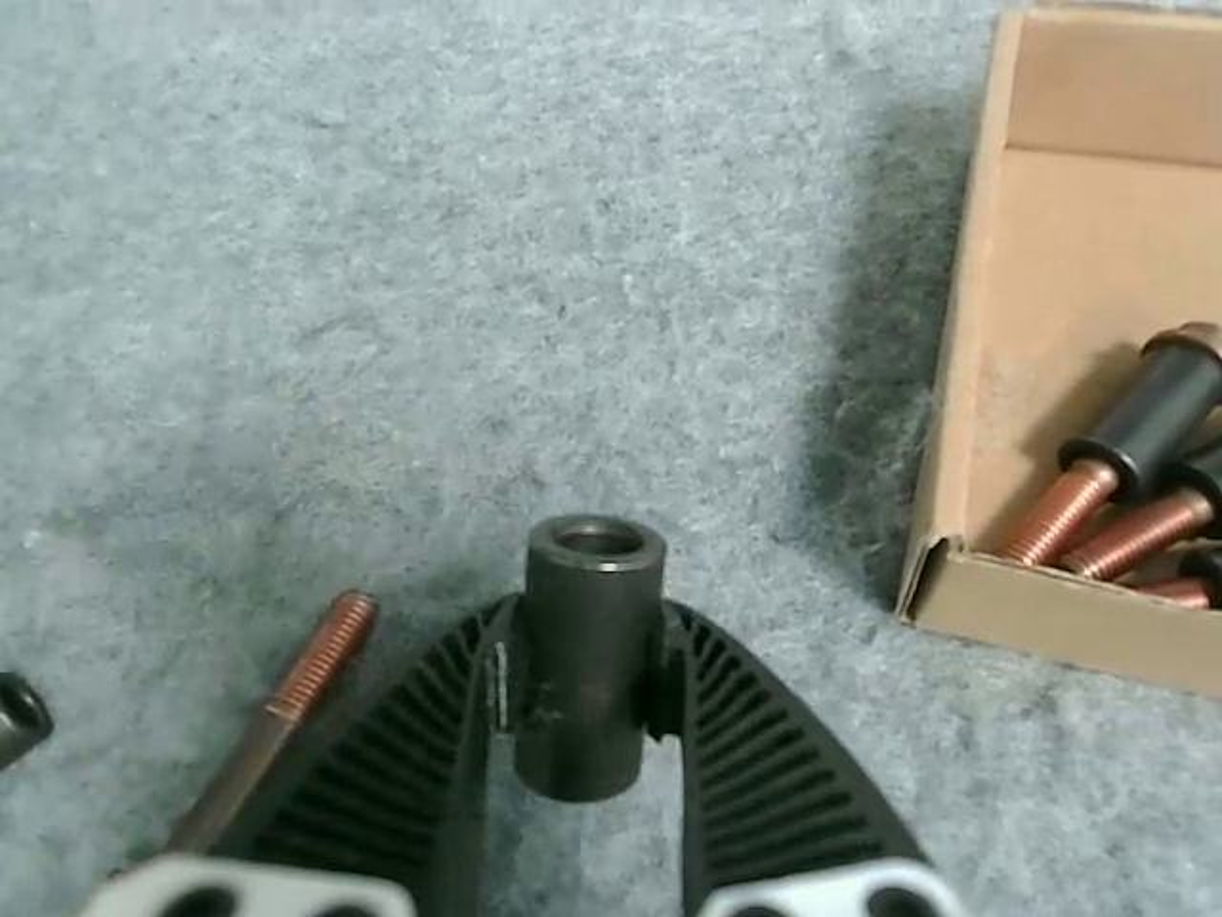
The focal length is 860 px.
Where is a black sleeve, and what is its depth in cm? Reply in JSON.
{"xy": [594, 642], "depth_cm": 11.9}
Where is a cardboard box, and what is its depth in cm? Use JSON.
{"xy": [1089, 249], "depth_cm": 21.3}
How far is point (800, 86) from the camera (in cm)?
26.1
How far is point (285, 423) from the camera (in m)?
0.211
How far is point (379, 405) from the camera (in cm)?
21.1
